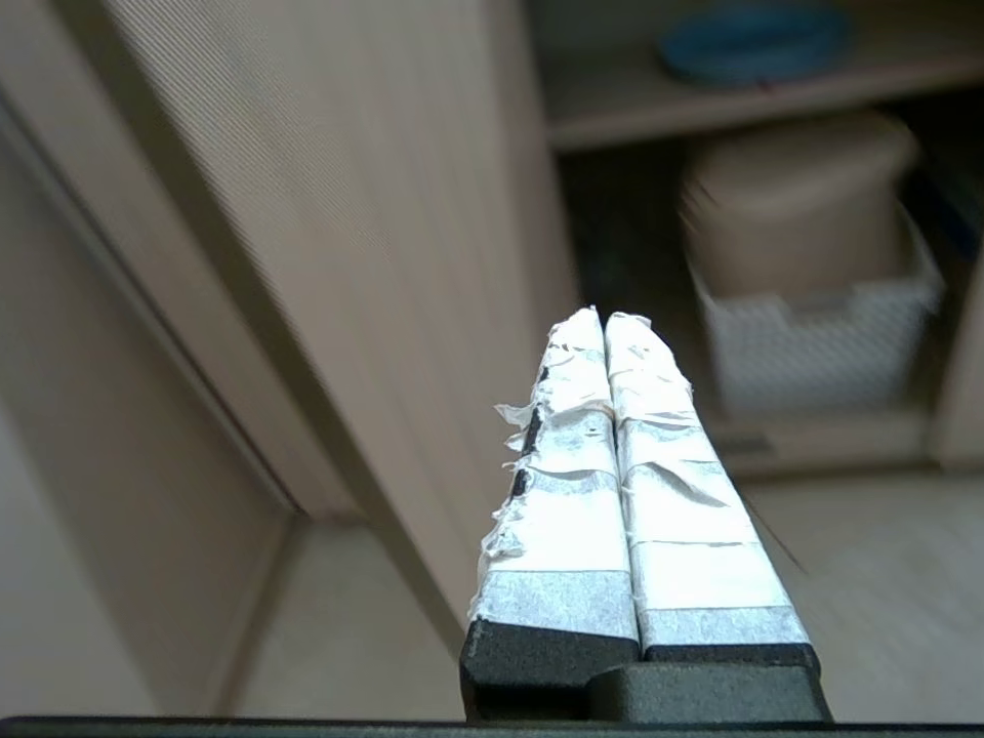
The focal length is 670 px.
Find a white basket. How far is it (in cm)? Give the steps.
Position in the image: (813, 352)
Edges: (712, 356), (940, 300)
Apparent span = sqrt((940 - 712)**2 + (356 - 300)**2) = 235 px
Physical span ~ 26.7 cm
Depth = focal length * physical span / apparent span = 670 * 26.7 / 235 = 76.1 cm
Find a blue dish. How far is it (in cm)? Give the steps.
Position in the image: (794, 52)
Edges: (659, 50), (848, 38)
Apparent span = sqrt((848 - 659)**2 + (50 - 38)**2) = 189 px
Physical span ~ 19.4 cm
Depth = focal length * physical span / apparent span = 670 * 19.4 / 189 = 68.8 cm
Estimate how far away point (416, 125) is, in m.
0.355
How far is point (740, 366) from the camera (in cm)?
82.7
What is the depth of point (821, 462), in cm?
85.4
